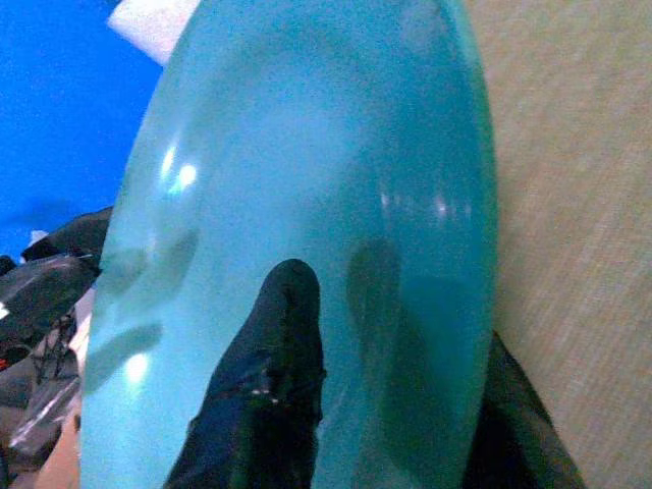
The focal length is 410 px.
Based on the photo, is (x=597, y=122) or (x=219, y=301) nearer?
(x=597, y=122)

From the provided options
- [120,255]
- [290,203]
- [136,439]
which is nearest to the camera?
[290,203]

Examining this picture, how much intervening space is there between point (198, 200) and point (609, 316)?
16.8 cm

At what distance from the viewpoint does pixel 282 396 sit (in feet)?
0.20

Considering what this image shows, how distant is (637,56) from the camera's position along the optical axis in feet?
0.37

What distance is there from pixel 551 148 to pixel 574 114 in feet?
0.04

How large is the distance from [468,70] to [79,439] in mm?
220

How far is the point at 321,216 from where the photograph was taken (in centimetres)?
12.5

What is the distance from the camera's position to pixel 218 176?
0.19 metres

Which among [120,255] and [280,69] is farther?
[120,255]

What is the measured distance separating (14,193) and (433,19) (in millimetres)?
357

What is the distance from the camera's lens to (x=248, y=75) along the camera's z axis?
160mm

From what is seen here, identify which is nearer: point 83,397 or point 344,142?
point 344,142

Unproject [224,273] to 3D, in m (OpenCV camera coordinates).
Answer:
(-0.042, 0.014, 0.169)

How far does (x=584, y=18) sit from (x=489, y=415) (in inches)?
5.19

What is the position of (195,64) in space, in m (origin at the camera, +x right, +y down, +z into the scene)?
(-0.057, -0.075, 0.177)

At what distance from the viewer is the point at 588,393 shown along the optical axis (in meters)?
0.09

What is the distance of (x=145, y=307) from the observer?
0.668 ft

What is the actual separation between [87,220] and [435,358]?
0.750 feet

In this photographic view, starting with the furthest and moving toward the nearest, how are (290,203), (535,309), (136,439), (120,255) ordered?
1. (120,255)
2. (136,439)
3. (290,203)
4. (535,309)

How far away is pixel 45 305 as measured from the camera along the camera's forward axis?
0.17 metres

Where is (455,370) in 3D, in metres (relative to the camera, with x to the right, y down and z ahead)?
(0.019, 0.020, 0.062)

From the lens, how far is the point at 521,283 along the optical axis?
0.11m
